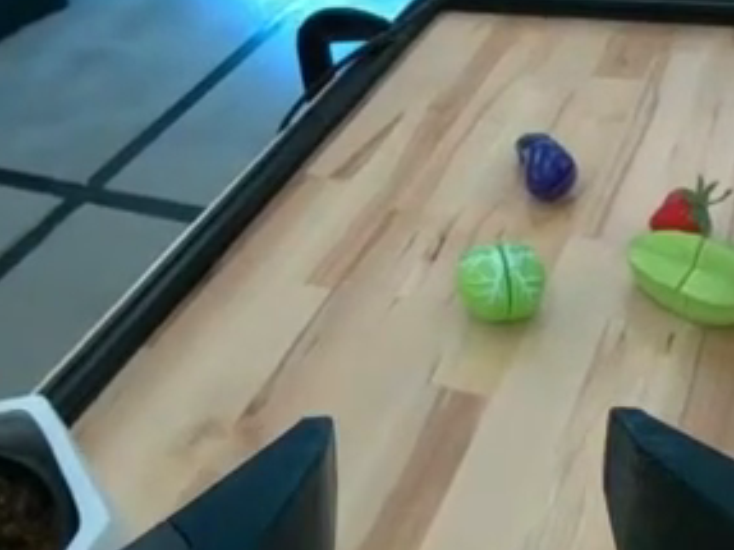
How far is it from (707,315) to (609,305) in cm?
5.8

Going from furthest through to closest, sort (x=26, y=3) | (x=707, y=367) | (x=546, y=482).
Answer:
(x=26, y=3), (x=707, y=367), (x=546, y=482)

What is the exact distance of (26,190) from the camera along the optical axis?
239.2 cm

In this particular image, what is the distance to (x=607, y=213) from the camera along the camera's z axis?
55.7 cm

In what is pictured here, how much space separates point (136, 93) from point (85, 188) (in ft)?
1.764

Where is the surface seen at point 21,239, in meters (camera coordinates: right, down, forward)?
(-0.909, -0.093, 2.209)

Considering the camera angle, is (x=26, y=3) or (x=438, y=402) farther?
(x=26, y=3)

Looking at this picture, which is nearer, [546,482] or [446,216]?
[546,482]

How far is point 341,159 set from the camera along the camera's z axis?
2.170 ft

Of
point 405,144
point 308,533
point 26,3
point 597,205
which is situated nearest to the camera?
point 308,533

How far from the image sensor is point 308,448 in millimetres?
92

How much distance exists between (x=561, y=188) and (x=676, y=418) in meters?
0.200

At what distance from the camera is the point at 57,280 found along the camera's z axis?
2042 millimetres

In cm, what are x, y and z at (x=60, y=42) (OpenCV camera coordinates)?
(-115.8, -87.8, 318.8)

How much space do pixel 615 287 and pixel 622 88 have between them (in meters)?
0.247

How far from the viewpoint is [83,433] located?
0.482 m

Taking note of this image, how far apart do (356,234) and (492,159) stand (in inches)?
4.93

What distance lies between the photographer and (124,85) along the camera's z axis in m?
2.805

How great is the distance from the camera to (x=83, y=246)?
213.0 centimetres

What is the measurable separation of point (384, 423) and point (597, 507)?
12.2 cm

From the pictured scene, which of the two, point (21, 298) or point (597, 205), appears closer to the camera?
point (597, 205)

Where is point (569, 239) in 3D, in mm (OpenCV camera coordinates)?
(134, -23, 545)

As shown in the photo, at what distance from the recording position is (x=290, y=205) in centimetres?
62.5
